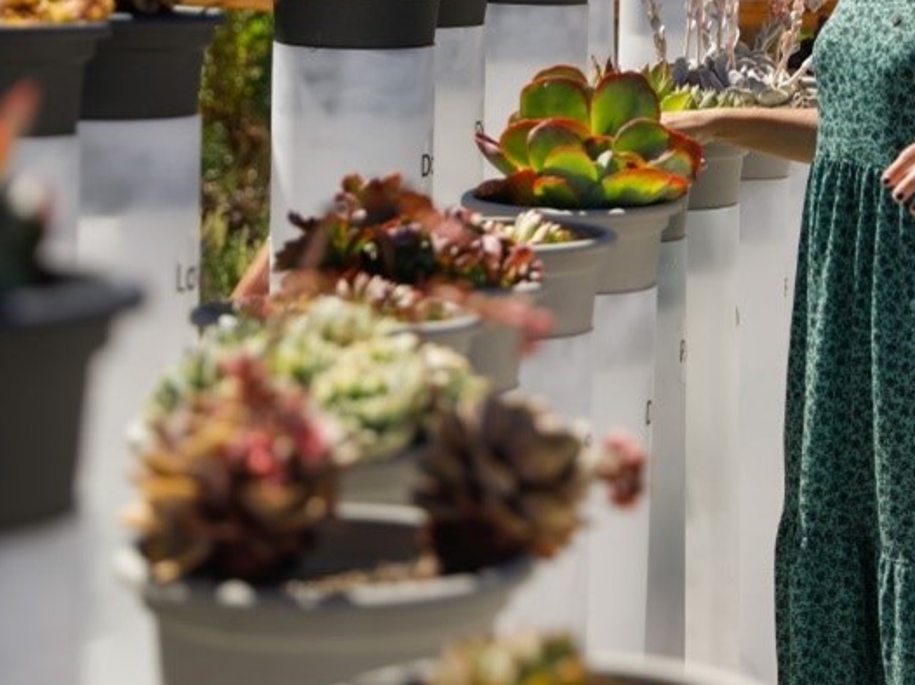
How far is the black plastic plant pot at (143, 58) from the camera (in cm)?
191.4
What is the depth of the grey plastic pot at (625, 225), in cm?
238.7
